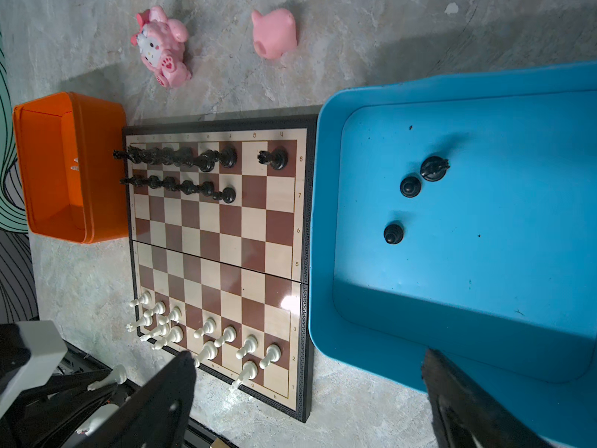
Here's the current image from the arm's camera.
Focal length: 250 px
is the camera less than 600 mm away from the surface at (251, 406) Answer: yes
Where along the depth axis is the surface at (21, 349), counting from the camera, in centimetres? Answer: Estimated at 16.2 cm.
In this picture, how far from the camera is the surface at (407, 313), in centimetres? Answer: Roughly 21.3 cm from the viewpoint.
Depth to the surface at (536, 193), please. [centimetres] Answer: Estimated at 16.3 cm.
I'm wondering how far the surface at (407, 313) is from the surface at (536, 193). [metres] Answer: They're about 0.123 m apart.
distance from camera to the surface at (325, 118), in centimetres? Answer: Roughly 17.7 cm from the viewpoint.
